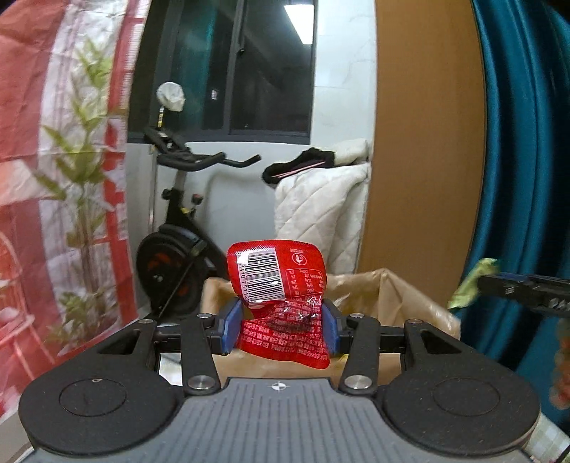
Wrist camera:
Input: Camera-to-surface at (475, 113) range?
A: 0.53 metres B: 0.19 metres C: 0.32 metres
Output: A
Input: What's the as-the-crow-flies distance from the surface at (160, 193) to the surface at (475, 113)?
A: 1.65 metres B: 0.85 metres
Output: A
Input: How far away does the surface at (132, 253) sit from the point where this was shot?
A: 0.44 metres B: 2.48 metres C: 1.40 metres D: 0.79 metres
Output: C
Input: distance from camera to the surface at (160, 193)?
A: 0.70 metres B: 0.32 metres C: 1.53 metres
Output: C
Input: am i right that the surface at (346, 16) is further from camera than the surface at (466, 44)
A: No B: Yes
Output: B
Input: Quick check: how far is the surface at (346, 16) from the surface at (313, 128)?
A: 0.39 metres B: 0.21 metres C: 0.74 metres
Output: C
Input: Work out how far the surface at (239, 168) is from the camera's viewpoint.
A: 1.40 metres B: 0.75 metres
Output: A
